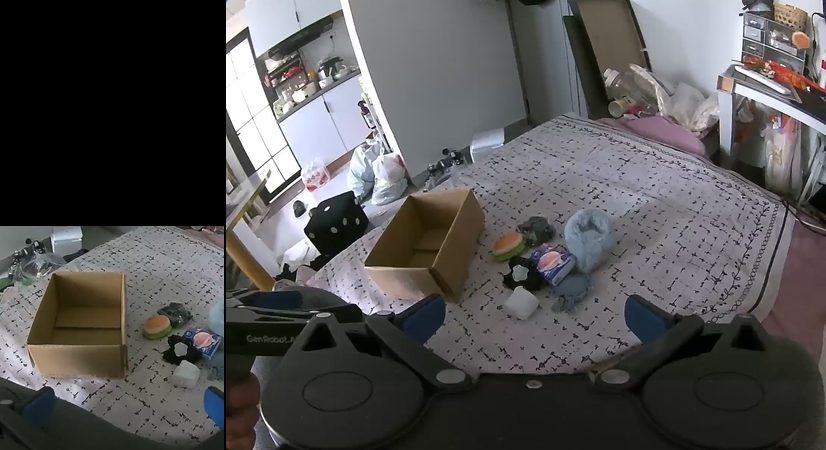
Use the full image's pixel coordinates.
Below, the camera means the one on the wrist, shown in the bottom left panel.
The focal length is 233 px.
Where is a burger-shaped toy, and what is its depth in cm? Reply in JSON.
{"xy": [157, 327], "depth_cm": 45.2}
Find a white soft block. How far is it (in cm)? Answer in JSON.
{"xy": [185, 373], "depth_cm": 38.4}
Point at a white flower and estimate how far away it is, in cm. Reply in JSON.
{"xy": [178, 350], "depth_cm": 41.7}
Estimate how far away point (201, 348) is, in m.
0.415
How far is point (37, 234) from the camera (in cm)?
140.9
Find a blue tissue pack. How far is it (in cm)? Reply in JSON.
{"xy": [203, 342], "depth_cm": 42.1}
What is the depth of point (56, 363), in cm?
35.5
